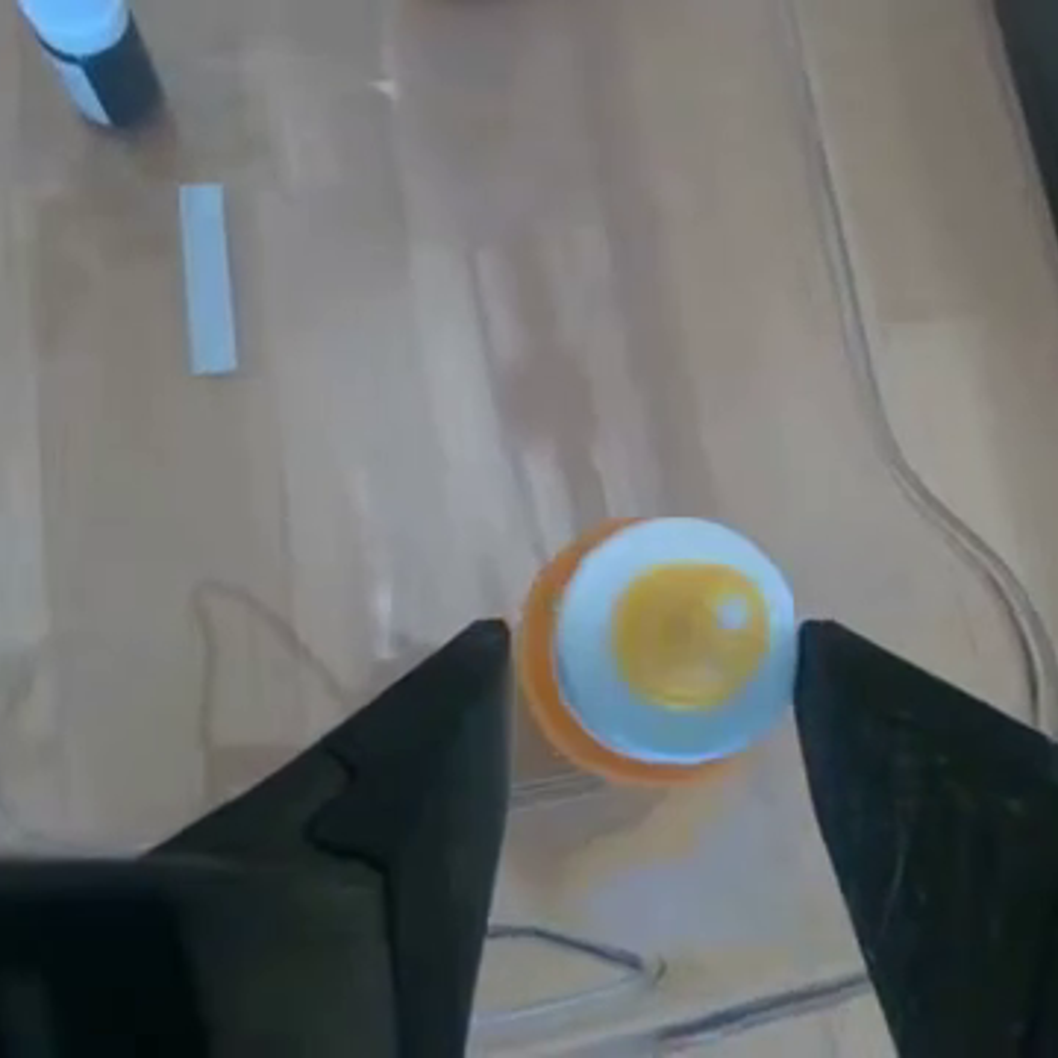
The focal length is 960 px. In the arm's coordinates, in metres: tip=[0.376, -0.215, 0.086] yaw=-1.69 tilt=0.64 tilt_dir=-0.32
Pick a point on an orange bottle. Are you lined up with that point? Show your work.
Orange bottle: at (648, 648)
Where the gripper would land if lowered straight down: (648, 690)
Offset right in the image ≈ -0.002 m
Offset up in the image ≈ 0.004 m
Image right, in the arm's axes = (cos(yaw), sin(yaw)) = (cos(-1.69), sin(-1.69)) = (-0.119, -0.993)
Image up, in the arm's axes = (-sin(yaw), cos(yaw)) = (0.993, -0.119)
Move = offset right · image right + offset up · image up = -0.002 · (-0.119, -0.993) + 0.004 · (0.993, -0.119) = (0.004, 0.002) m
Goal = tip + move = (0.376, -0.215) + (0.004, 0.002) = (0.380, -0.213) m
Length of the move = √(0.004² + 0.002²) = 0.004 m
Lined up (within 0.02 m)? 0.004 < 0.02, so yes
